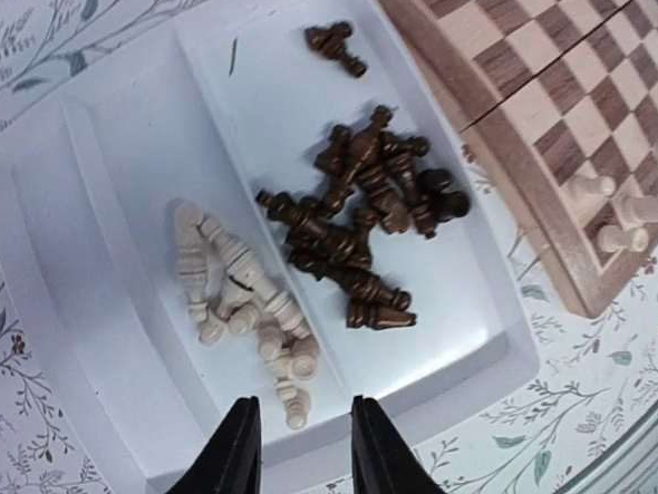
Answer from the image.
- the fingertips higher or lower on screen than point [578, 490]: Higher
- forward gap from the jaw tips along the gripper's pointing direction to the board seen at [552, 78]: 14.1 cm
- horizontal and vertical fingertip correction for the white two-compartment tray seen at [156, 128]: Left by 9.1 cm, up by 4.6 cm
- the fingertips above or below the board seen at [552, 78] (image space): Below
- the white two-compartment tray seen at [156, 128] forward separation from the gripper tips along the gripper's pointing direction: 15.3 cm
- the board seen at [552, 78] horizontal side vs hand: Right
